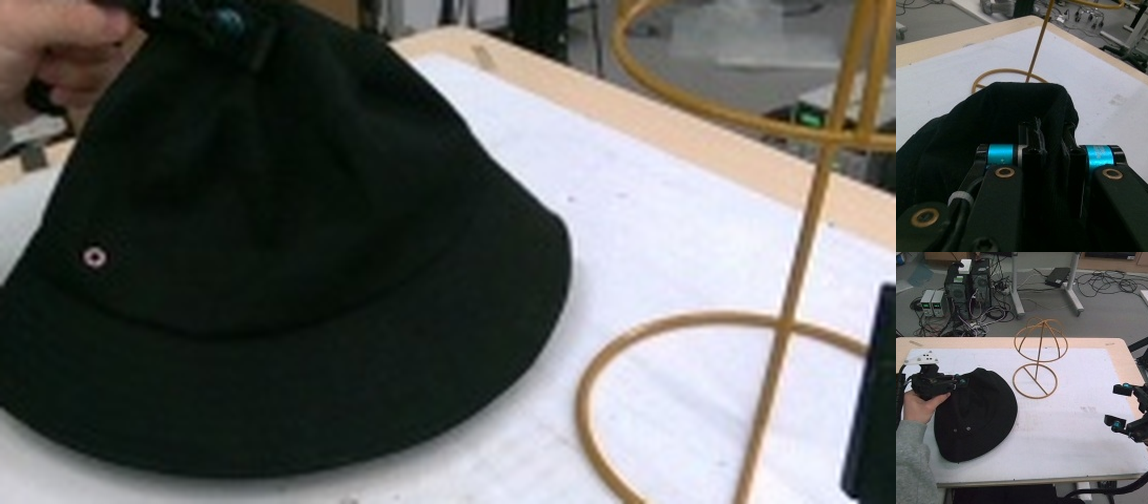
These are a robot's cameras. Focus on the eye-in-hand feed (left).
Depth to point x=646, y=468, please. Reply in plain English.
Depth: 40.1 cm.
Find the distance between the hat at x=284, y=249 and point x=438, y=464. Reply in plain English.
I get 12.3 cm.
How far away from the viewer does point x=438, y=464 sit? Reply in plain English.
Point x=438, y=464 sits about 40.2 cm away.
